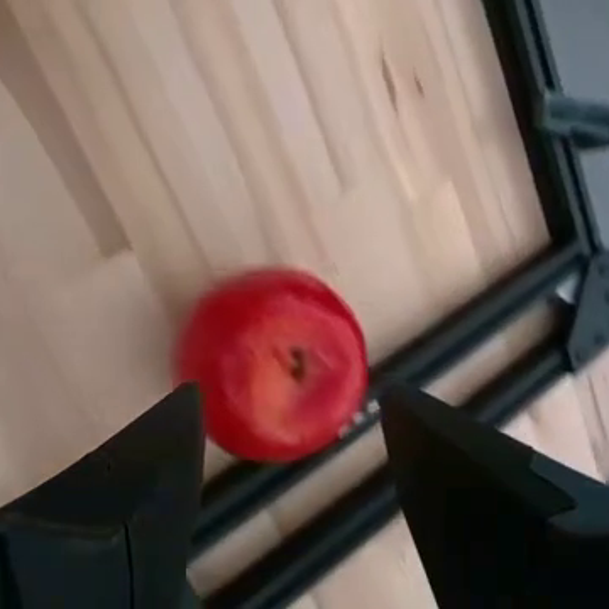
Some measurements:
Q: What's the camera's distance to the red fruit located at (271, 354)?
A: about 8.1 in
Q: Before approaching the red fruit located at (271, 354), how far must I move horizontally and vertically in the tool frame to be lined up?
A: left: 0.1 in, down: 1.3 in
